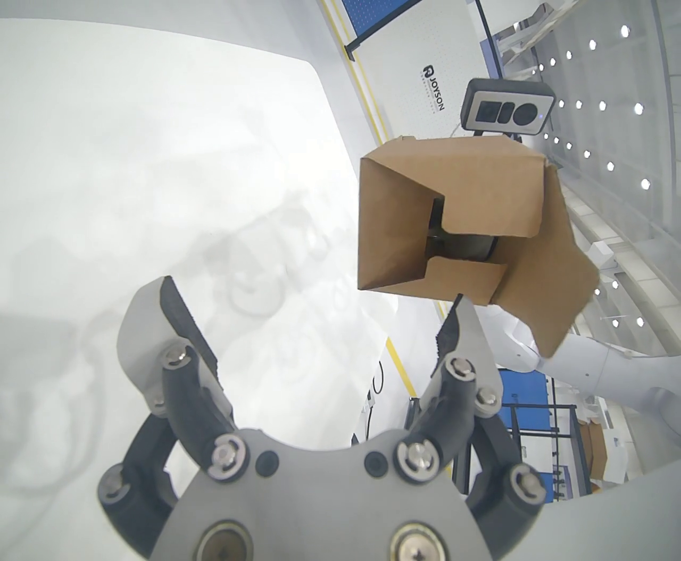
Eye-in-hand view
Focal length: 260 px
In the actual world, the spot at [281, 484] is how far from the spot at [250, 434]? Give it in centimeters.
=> Around 1.3 centimeters, point to point.
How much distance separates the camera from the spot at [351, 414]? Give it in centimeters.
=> Looks like 43.5 centimeters.
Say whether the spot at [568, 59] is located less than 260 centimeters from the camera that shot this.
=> nope
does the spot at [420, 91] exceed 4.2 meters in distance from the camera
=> nope
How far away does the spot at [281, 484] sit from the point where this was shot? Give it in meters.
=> It's about 0.052 meters away.
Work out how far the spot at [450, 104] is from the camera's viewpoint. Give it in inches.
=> Its depth is about 87.0 inches.
